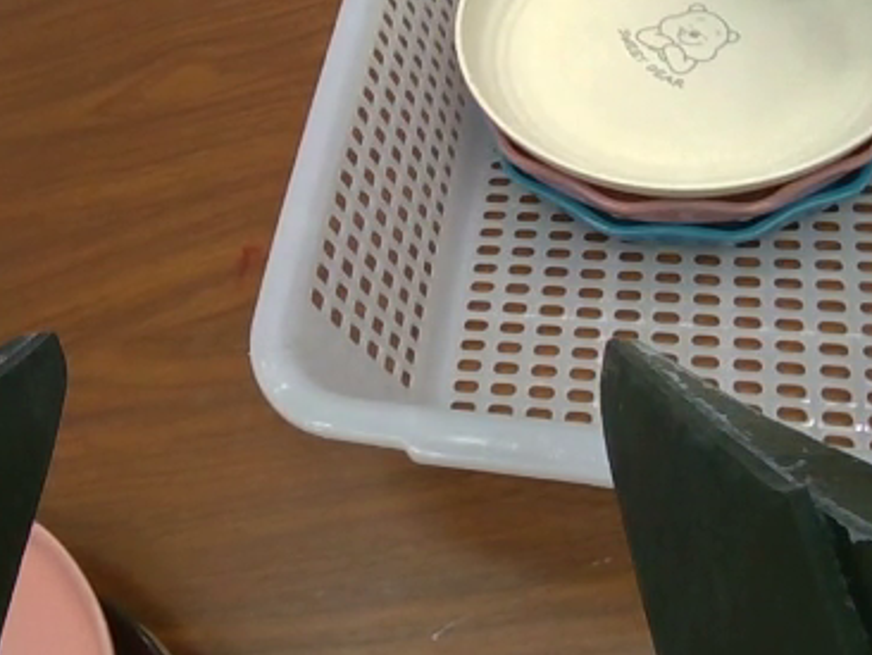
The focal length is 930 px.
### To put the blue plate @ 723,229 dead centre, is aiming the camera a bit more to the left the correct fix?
no

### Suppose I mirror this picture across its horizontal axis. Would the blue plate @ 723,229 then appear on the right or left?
right

